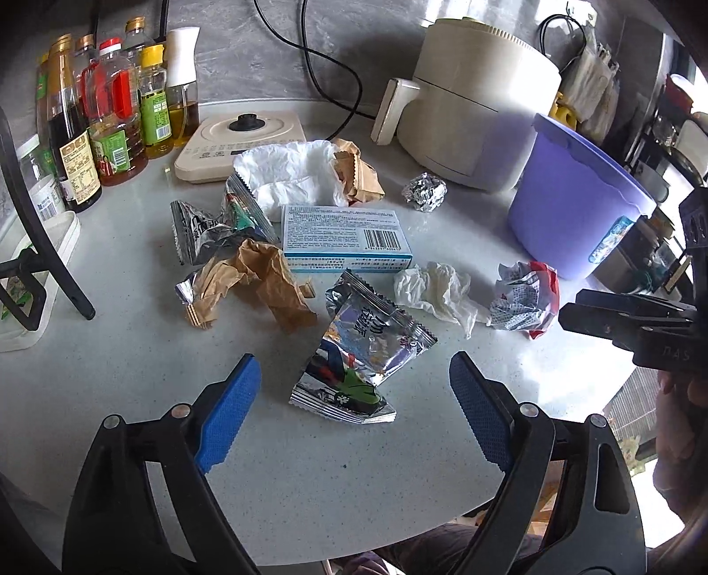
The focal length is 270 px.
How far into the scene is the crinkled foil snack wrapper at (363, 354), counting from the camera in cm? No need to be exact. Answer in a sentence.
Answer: The distance between the lens and the crinkled foil snack wrapper at (363, 354) is 14 cm.
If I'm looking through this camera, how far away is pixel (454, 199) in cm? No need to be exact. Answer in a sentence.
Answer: Seen from the camera, pixel (454, 199) lies at a depth of 35 cm.
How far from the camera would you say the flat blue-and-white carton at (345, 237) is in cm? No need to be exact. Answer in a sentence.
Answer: Along the camera's viewing axis, the flat blue-and-white carton at (345, 237) is 22 cm out.
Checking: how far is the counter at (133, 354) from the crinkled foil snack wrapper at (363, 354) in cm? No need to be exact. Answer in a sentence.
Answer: Measured in 3D, the distance from the counter at (133, 354) to the crinkled foil snack wrapper at (363, 354) is 16 cm.
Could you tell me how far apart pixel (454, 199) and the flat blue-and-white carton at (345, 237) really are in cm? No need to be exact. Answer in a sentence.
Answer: The distance of pixel (454, 199) from the flat blue-and-white carton at (345, 237) is about 21 cm.
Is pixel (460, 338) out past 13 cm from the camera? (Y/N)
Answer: Y
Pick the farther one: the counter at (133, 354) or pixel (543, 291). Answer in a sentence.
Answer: Of the counter at (133, 354) and pixel (543, 291), the more remote from the camera is pixel (543, 291).
